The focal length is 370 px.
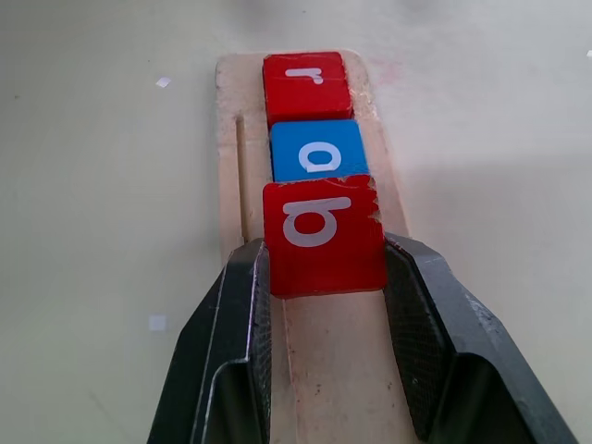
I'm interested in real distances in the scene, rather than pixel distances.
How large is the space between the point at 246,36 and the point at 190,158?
68 mm

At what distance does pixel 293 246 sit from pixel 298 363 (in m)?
0.035

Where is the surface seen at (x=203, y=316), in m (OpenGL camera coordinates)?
(-0.016, -0.017, -0.065)

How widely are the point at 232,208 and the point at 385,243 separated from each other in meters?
0.053

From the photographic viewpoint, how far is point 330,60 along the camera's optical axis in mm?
136

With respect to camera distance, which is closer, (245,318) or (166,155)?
(245,318)

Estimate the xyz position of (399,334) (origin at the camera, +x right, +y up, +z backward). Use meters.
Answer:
(0.023, -0.025, -0.079)

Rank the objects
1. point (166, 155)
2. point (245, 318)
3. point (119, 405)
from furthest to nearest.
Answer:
1. point (166, 155)
2. point (119, 405)
3. point (245, 318)

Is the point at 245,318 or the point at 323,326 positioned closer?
the point at 245,318

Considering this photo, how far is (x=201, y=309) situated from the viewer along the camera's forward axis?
67 mm

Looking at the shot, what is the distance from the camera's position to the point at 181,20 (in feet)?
0.534

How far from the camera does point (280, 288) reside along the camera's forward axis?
0.295 feet

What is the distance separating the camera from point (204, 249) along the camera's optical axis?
120 millimetres

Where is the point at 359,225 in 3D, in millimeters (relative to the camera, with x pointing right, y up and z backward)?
(17, -1, -94)

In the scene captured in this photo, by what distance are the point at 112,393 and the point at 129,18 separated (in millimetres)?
154

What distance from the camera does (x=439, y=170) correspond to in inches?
5.34

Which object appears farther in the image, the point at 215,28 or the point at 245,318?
the point at 215,28

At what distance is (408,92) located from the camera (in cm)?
15.1

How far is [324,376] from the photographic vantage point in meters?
0.102

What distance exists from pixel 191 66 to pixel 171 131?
3.4cm

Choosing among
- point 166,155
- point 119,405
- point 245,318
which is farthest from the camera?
point 166,155

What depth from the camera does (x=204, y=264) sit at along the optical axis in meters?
0.118

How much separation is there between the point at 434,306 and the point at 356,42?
13.6 centimetres
